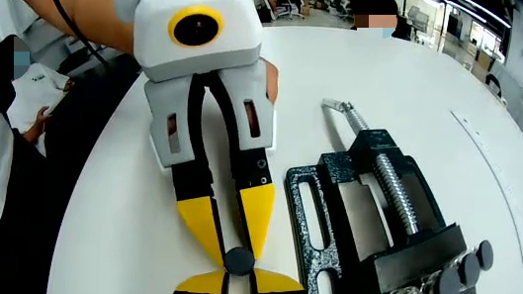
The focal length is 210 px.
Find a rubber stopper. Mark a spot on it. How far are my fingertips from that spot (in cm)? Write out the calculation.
Where the fingertips would meet: pixel (244, 267), depth ≈ 12.5 cm
Rubber stopper: pixel (238, 258), depth ≈ 11.8 cm
Ahead = object depth - fingertip depth = 11.8 - 12.5 = -0.7 cm
Right of the fingertips ≈ -0.4 cm
Down from the fingertips ≈ -0.9 cm
Distance = √(ahead² + right² + down²) = √((-0.7)² + (-0.4)² + (-0.9)²) = 1.2 cm
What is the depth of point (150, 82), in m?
0.127
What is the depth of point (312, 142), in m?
0.190
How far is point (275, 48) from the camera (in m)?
0.362
